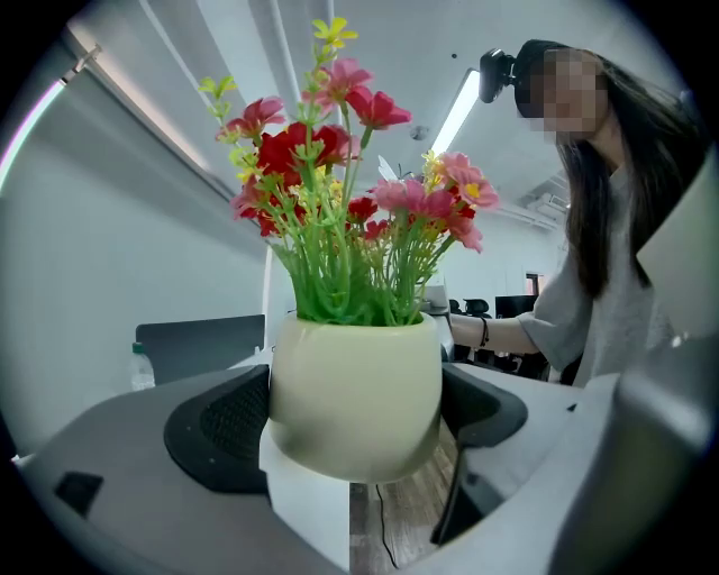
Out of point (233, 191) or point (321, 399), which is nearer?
point (321, 399)

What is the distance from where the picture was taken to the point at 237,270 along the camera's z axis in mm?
1069

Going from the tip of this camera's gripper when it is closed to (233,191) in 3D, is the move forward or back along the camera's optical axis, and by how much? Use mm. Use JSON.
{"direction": "forward", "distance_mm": 769}

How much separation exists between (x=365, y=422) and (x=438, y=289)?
6.70 inches

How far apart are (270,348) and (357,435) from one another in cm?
125.0

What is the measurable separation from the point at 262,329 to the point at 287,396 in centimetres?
110.8

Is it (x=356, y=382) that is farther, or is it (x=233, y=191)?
(x=233, y=191)

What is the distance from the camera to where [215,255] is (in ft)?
2.77

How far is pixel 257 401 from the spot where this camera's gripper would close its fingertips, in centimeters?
7.3

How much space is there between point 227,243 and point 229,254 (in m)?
0.08

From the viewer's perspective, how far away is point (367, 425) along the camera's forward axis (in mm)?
52

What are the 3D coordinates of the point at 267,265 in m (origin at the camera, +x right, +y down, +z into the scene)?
(-0.856, -0.195, 1.466)

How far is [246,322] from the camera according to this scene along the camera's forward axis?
81.2 cm

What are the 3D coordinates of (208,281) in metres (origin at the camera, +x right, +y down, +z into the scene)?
(-0.888, -0.030, 0.803)

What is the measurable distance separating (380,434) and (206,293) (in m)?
1.16

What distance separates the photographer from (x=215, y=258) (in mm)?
849

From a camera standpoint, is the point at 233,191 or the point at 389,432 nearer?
the point at 389,432

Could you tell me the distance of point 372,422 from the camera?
5.2 centimetres

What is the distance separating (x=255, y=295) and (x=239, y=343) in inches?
25.21

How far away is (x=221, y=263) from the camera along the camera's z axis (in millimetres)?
908

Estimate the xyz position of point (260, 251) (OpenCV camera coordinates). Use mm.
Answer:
(-873, -312, 1348)

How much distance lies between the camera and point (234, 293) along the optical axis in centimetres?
103.4

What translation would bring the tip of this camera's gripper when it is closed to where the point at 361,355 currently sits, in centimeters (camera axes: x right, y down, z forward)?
(-0.7, -3.0, -5.6)

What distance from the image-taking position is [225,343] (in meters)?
0.64
